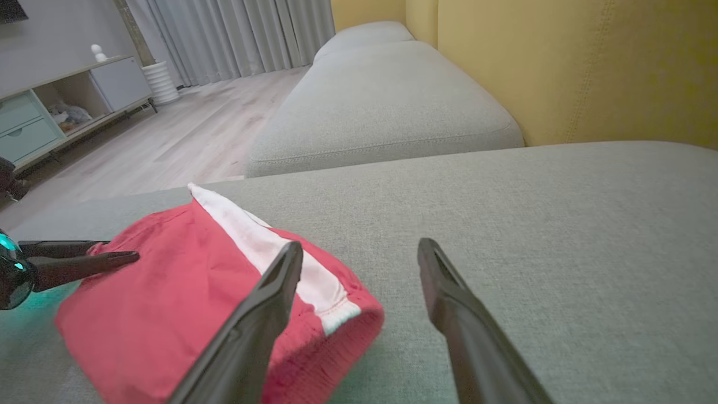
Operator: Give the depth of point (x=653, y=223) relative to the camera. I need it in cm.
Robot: Maybe 22.4 cm.
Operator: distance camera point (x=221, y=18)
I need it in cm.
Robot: It's 328.2 cm away.
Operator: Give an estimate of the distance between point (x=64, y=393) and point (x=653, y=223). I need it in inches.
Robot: The distance is about 18.2 in.
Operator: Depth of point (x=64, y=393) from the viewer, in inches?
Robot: I'd estimate 6.8 in.
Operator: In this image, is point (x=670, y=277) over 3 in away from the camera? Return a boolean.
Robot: true
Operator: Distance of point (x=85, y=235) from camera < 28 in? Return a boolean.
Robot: true
